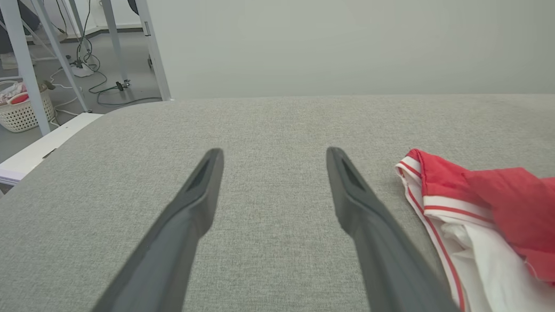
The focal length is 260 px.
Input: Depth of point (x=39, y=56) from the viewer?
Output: Approx. 1947 millimeters
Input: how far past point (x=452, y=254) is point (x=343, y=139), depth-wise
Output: Approx. 124 millimeters
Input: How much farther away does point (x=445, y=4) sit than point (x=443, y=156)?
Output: Approx. 250 millimeters
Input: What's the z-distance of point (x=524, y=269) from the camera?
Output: Approx. 192 millimeters
